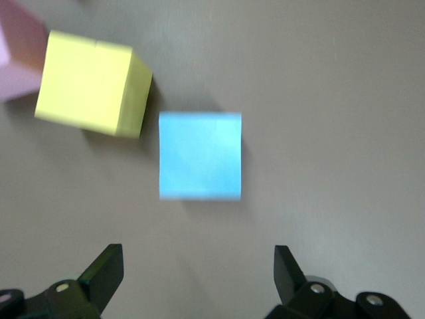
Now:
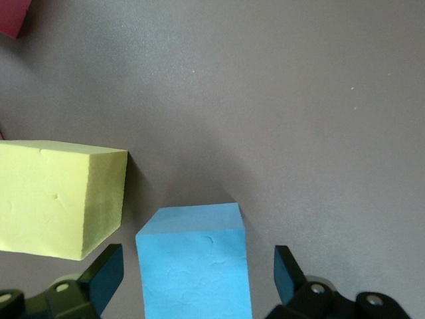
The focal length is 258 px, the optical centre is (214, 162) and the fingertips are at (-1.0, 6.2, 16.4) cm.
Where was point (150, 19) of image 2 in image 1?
out of view
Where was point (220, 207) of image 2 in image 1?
[226, 114]
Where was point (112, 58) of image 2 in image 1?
[146, 5]
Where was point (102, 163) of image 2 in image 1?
[137, 67]
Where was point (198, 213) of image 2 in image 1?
[209, 115]
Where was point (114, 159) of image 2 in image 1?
[144, 72]
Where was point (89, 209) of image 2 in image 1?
[125, 96]
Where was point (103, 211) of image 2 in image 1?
[132, 108]
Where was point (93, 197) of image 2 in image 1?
[128, 89]
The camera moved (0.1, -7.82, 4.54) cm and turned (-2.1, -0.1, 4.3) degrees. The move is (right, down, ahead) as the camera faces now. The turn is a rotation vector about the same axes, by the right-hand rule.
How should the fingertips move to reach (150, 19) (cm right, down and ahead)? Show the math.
In image 1: out of view, so can't triangulate
Depth ~ 18.9 cm
Right of the camera ~ -4.8 cm
Down from the camera ~ -10.6 cm
From the fingertips = (right, down, depth) - fingertips = (-4.8, -10.6, 18.9) - (-1.0, 6.2, 16.4) = (-3.8, -16.8, 2.5) cm
If I closed now, would that point be between the fingertips? no
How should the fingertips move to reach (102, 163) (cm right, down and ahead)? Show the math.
In image 1: (137, 67)
Lens distortion: small
Without the rotation = (137, 67) rotated by (2.1, 0.1, -4.3) degrees = (129, 62)
Parallax in y = 62 - 163 = -101 px
Pixels from centre = 62 - 162 = -100 px
Depth = (focal length * move down - pixels from centre * move ahead) / parallax = (258 * (-7.82) - (-100) * 4.54) / (-101) = (-2017.56 - (-454)) / (-101) = -1563.56 / (-101) = 15.5 cm
Right of the camera = (x - centre x) * depth / focal length = (102 - 214) * 15.5 / 258 = -6.7 cm
Down from the camera = (y - centre y) * depth / focal length = (163 - 162) * 15.5 / 258 = 0.1 cm
From the fingertips = (right, down, depth) - fingertips = (-6.7, 0.1, 15.5) - (-1.0, 6.2, 16.4) = (-5.7, -6.1, -0.9) cm
If I closed now, would that point be between the fingertips? no
